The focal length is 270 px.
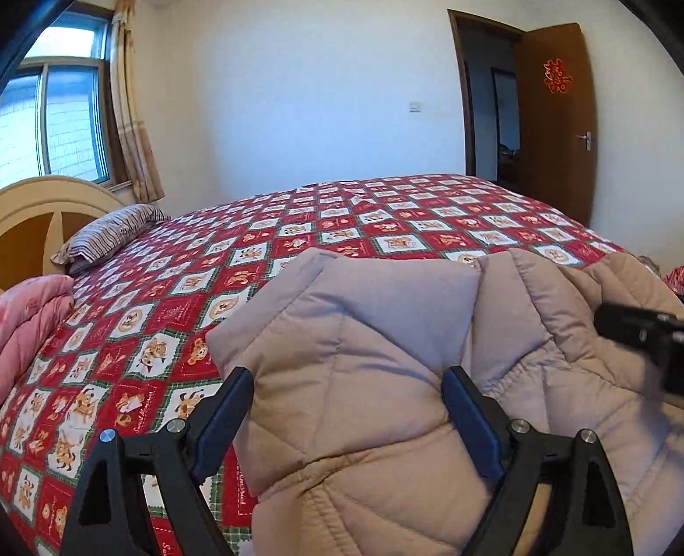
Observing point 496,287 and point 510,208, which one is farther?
point 510,208

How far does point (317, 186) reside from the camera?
1.177 metres

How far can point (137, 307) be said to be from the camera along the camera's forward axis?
0.391 meters

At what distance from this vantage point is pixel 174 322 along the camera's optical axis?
340 mm

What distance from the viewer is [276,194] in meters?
1.161

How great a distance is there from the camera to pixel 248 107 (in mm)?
1647

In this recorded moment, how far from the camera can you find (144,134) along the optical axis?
125.4cm

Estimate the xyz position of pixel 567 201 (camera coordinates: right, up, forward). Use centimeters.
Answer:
(193.7, 70.8, 164.5)

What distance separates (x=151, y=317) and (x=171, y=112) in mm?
2106

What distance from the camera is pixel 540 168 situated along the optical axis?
190.1cm

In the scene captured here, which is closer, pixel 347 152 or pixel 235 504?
pixel 235 504

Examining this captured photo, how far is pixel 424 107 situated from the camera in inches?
69.77

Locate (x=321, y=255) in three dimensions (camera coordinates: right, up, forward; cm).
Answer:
(-1.1, 1.2, 13.8)

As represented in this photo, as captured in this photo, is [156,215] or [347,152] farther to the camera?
[347,152]

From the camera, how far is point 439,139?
6.262 feet

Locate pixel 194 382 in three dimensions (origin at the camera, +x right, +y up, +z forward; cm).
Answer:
(-16.1, -11.1, 24.6)

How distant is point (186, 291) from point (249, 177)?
1754 mm

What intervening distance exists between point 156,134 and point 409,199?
6.311ft

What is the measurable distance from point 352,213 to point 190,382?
1.829 ft

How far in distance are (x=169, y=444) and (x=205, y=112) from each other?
2.279 m

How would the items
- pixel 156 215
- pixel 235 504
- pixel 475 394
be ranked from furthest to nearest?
pixel 156 215 > pixel 235 504 > pixel 475 394

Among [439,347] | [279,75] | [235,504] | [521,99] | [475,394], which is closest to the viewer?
[475,394]

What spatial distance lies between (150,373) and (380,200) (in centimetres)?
74.1
